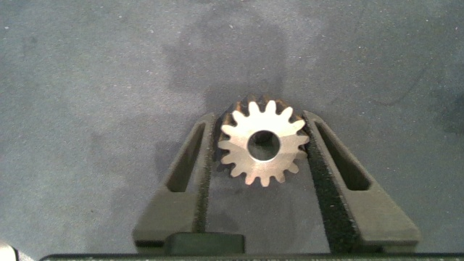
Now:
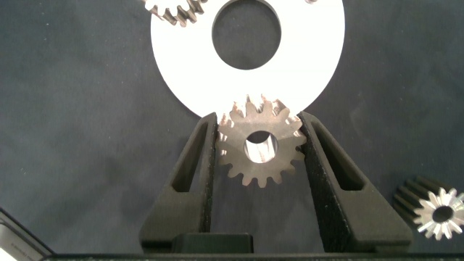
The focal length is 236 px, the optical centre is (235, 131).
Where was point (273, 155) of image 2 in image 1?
moved
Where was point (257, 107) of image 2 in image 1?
moved
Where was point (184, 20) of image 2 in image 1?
out of view
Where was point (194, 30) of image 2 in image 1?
out of view
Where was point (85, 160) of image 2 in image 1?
out of view
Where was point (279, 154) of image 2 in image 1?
moved
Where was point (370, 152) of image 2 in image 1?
[437, 22]
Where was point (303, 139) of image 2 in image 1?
on the gripper
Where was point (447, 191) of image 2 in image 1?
out of view
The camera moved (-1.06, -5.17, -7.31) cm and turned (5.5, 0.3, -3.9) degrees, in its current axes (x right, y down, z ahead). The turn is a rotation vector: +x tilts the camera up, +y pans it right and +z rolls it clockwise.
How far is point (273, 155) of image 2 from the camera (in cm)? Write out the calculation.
Same point in image 1: it moved, so can't triangulate
Depth ≈ 10.7 cm
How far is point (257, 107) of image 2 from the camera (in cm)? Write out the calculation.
Same point in image 1: it moved, so can't triangulate
Depth ≈ 10.8 cm
